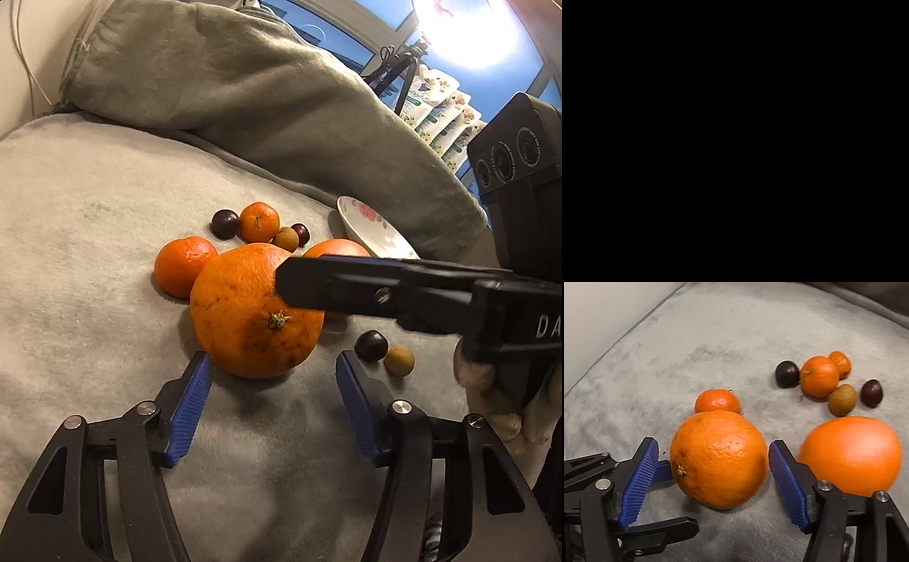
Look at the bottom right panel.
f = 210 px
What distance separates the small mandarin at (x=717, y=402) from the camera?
0.177 meters
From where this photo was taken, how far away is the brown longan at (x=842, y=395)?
0.165 meters
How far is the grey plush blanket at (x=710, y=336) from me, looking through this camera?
0.259 meters
